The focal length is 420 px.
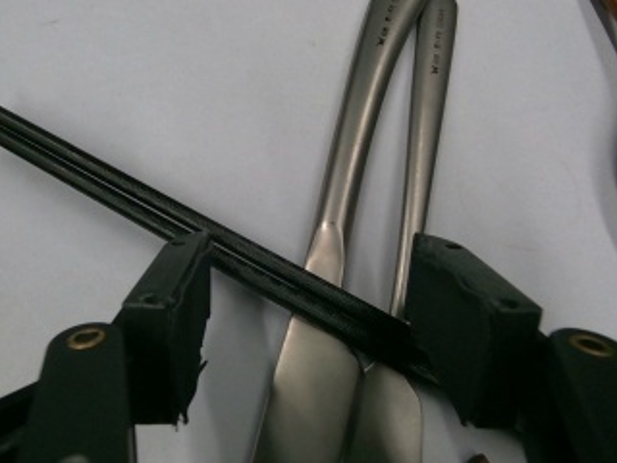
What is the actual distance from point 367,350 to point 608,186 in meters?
0.097

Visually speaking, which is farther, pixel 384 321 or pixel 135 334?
pixel 384 321

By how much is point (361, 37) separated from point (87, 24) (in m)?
0.092

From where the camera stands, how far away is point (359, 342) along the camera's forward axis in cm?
10.6

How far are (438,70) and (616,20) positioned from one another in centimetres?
7.5

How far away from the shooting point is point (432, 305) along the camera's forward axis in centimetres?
8.2

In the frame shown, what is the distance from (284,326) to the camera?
111 millimetres

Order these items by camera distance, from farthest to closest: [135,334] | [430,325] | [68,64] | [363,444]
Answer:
[68,64], [363,444], [430,325], [135,334]

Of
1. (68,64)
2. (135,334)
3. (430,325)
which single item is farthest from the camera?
(68,64)

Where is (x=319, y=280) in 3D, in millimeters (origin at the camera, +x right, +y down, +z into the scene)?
(2, 12, 107)

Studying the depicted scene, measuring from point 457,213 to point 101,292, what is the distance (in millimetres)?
105

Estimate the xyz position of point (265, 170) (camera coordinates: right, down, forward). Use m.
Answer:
(-0.013, -0.018, 0.125)

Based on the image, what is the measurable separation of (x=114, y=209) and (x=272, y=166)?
47mm

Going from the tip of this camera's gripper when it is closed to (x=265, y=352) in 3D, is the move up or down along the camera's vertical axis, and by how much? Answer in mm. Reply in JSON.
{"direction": "down", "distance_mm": 25}

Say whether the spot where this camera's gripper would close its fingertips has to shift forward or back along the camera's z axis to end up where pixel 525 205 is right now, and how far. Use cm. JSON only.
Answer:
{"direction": "forward", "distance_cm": 2.2}

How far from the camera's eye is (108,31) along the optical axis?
133mm

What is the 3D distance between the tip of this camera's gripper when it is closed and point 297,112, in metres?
0.049

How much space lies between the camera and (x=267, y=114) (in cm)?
13.2

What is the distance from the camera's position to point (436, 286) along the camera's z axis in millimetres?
81

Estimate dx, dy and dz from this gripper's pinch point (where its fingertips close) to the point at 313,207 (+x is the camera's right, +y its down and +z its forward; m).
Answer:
(0.003, -0.014, 0.011)

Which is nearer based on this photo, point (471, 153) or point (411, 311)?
point (411, 311)

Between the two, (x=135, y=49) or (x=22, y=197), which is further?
(x=135, y=49)

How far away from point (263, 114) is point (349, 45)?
0.041 m

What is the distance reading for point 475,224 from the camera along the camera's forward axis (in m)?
0.130

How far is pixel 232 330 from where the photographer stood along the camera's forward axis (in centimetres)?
10.9

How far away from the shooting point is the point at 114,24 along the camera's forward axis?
0.135 meters

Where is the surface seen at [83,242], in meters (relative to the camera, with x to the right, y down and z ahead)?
(-0.062, 0.003, 0.110)
